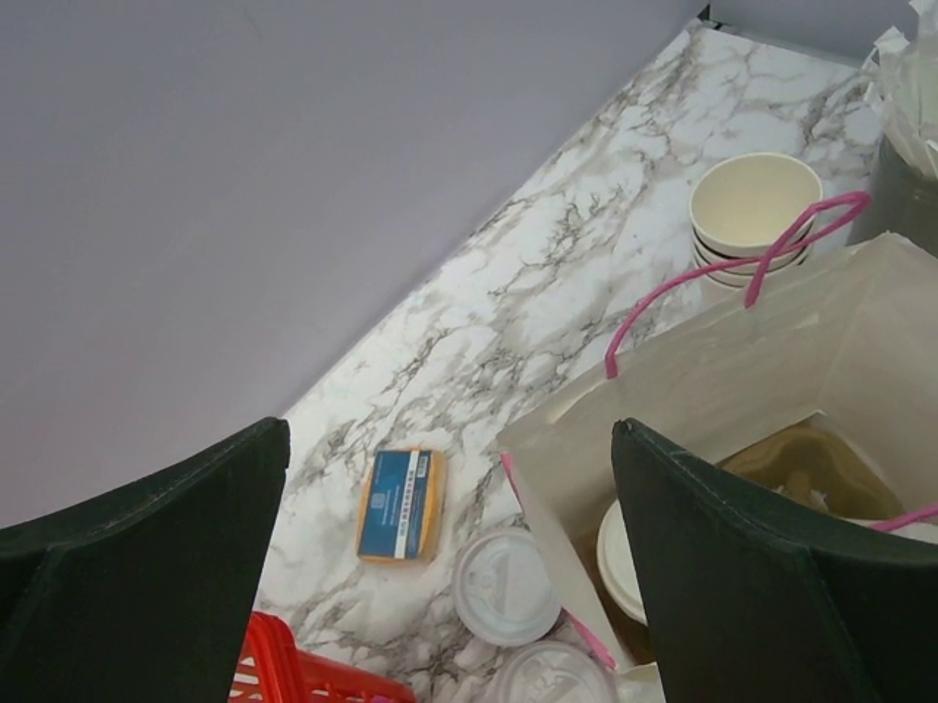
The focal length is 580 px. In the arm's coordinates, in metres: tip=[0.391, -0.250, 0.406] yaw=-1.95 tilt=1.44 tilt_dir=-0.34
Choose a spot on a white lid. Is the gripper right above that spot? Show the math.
White lid: pixel (503, 593)
Where the gripper would land: (549, 545)
Error right in the picture: about -0.087 m
Error up in the picture: about 0.024 m, ignoring height (the point only appears below the landing spot because of the viewpoint)
Picture right, in the arm's axes = (cos(yaw), sin(yaw)) = (cos(-1.95), sin(-1.95)) = (-0.370, -0.929)
Picture up, in the arm's axes = (-sin(yaw), cos(yaw)) = (0.929, -0.370)
Move = error right * picture right + error up * picture up = -0.087 * (-0.370, -0.929) + 0.024 * (0.929, -0.370) = (0.054, 0.072) m
New position = tip + move = (0.391, -0.250) + (0.054, 0.072) = (0.445, -0.178) m
Distance to move = sqrt(0.054^2 + 0.072^2) = 0.090 m
Lined up (within 0.02 m)? 0.090 >= 0.02, so no
